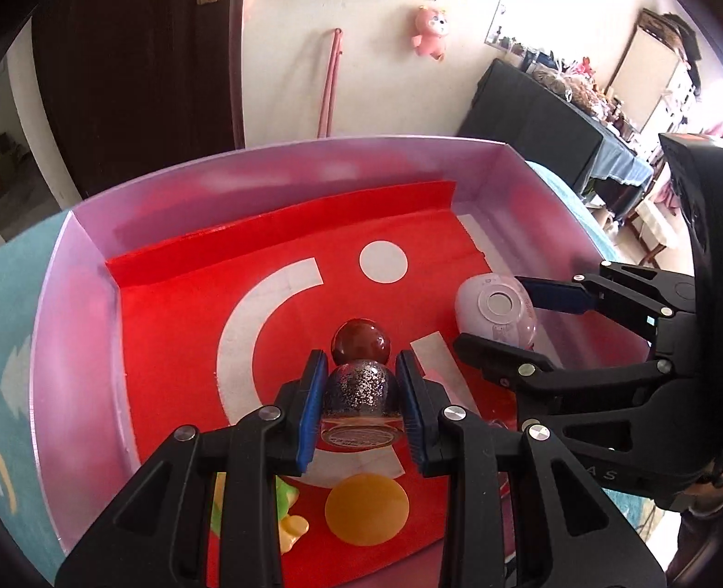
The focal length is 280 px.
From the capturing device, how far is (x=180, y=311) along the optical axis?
14.4 cm

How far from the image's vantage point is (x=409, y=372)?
99 millimetres

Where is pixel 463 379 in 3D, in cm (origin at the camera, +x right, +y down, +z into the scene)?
(6.0, 5.0, 15.5)

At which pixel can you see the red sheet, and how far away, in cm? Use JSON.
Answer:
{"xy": [178, 361], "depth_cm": 13.1}

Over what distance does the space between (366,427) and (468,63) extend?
1446 millimetres

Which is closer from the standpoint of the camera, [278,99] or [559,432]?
[559,432]

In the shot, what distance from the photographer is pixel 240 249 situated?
16.3 cm

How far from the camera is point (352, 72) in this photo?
33.72 inches

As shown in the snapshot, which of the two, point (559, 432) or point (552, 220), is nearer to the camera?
point (559, 432)

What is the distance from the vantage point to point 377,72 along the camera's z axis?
34.76 inches

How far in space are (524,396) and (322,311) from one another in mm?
115

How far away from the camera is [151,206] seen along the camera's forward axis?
120mm

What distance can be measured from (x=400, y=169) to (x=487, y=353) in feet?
0.420

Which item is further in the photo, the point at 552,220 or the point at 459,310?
the point at 552,220

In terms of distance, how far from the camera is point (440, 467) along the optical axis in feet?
0.209

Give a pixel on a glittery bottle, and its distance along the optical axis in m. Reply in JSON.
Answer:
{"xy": [363, 398], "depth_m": 0.095}

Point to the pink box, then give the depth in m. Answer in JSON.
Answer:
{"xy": [269, 176], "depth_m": 0.142}

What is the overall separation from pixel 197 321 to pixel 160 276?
1.63 inches

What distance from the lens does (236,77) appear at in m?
0.533

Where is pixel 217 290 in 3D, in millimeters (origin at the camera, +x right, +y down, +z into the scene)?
(-86, -2, 155)
